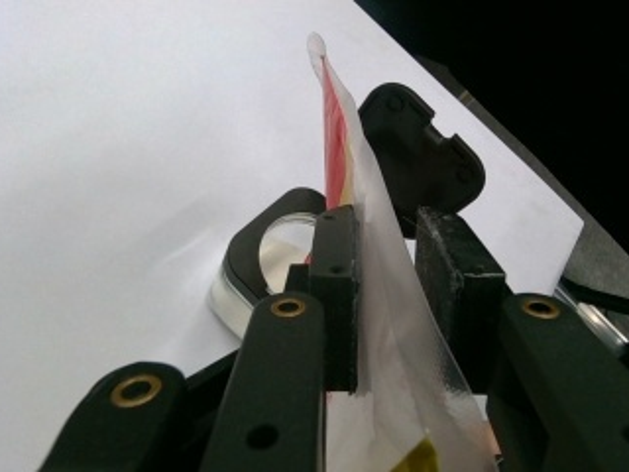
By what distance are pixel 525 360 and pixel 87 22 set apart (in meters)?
0.392

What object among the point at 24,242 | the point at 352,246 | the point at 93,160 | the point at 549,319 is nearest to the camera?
the point at 549,319

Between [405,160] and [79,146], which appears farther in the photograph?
[79,146]

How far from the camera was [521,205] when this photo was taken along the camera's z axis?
1.413ft

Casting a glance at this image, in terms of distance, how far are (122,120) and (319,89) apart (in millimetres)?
172

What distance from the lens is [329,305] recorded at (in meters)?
0.082

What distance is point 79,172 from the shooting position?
0.293 metres

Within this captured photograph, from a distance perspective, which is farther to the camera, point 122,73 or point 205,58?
point 205,58

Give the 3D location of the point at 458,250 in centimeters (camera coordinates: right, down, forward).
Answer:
(3.1, 0.3, 8.8)

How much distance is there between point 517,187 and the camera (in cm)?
43.9

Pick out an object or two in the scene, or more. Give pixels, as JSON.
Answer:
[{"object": "packet", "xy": [337, 126]}]

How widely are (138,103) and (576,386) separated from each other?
0.342 meters

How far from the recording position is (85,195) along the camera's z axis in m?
0.289

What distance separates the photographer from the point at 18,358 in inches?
9.55

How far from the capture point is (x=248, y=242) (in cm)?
22.5

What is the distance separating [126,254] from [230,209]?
0.252ft

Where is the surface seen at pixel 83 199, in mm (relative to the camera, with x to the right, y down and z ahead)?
(-149, -24, 287)

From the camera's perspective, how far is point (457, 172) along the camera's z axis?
7.92 inches
